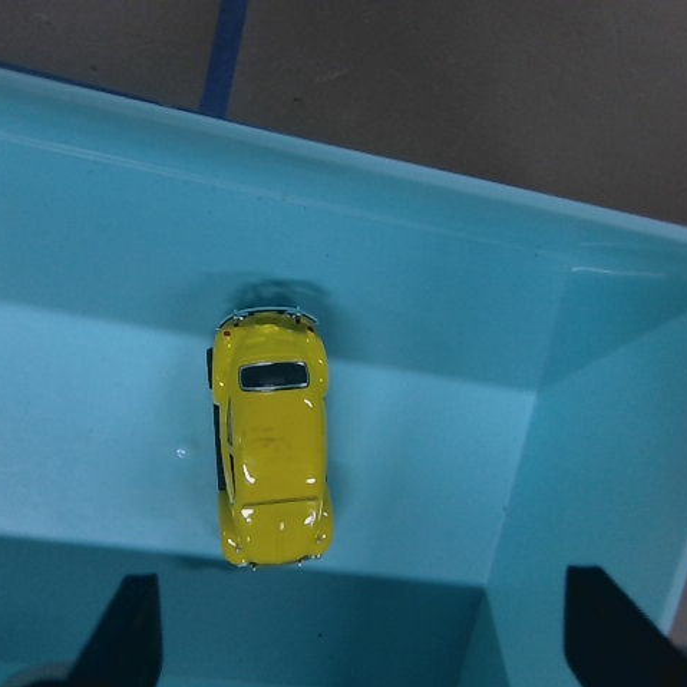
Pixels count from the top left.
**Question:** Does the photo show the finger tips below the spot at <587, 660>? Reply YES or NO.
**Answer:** NO

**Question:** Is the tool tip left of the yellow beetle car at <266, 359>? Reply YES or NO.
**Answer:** NO

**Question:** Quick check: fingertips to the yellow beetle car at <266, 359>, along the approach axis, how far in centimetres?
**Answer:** 9.0 centimeters

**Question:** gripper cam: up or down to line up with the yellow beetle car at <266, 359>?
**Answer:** up

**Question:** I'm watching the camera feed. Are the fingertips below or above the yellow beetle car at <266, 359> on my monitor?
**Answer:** below

